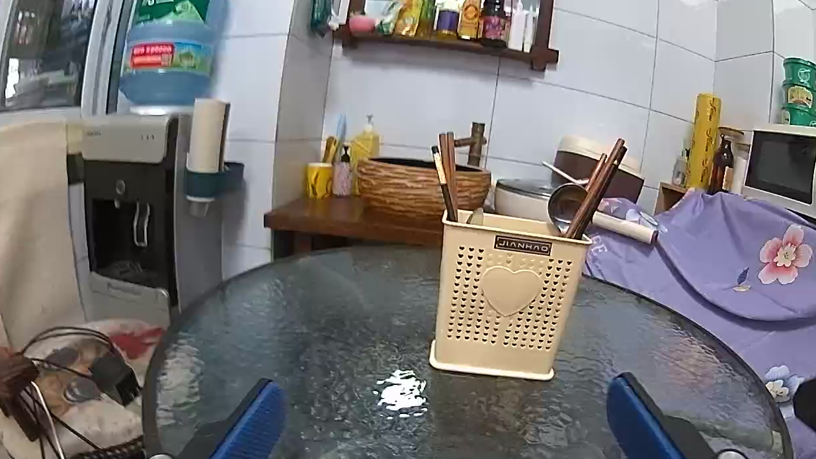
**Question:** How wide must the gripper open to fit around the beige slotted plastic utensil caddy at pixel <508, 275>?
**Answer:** Approximately 13.1 centimetres.

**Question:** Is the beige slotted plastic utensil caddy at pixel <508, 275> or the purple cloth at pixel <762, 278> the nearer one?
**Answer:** The beige slotted plastic utensil caddy.

